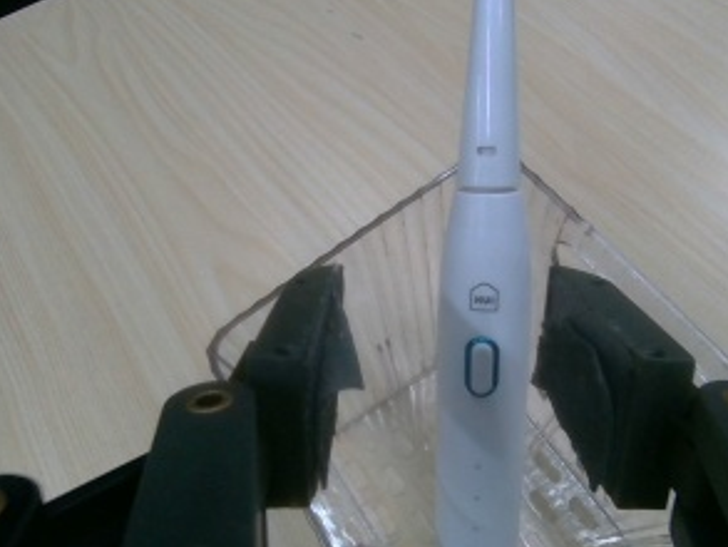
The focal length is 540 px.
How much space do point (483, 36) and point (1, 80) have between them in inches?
14.12

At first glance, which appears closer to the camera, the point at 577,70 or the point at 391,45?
the point at 577,70

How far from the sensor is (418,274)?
0.17 meters

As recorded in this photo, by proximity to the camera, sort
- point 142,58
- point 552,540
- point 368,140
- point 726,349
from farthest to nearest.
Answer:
point 142,58 > point 368,140 > point 726,349 > point 552,540

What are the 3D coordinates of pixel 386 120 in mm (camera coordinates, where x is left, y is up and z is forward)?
(-13, 86, 304)

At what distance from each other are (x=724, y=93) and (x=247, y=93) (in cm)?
27.3

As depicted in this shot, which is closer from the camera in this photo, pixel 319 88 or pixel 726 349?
pixel 726 349

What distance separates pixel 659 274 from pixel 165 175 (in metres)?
0.26

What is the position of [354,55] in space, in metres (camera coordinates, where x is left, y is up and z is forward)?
(0.006, 0.134, 0.333)

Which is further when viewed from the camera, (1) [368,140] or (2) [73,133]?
(2) [73,133]

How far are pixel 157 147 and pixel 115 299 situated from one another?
0.10 metres

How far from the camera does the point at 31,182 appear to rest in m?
0.31

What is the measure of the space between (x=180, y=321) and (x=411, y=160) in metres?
0.14

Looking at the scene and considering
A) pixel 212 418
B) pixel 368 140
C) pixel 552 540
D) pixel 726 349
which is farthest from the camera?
pixel 368 140

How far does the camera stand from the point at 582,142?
28.1 cm

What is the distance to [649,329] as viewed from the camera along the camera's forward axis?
0.08 metres

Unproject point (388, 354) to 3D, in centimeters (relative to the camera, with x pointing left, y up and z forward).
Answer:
(-0.9, -2.9, 19.7)

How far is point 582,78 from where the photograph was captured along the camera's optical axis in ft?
0.99

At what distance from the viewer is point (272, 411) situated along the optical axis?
2.87 inches

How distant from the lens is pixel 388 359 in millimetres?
199

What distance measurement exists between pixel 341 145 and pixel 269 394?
0.796 ft

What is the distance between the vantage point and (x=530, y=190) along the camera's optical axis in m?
0.13

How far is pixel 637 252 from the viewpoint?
9.73 inches
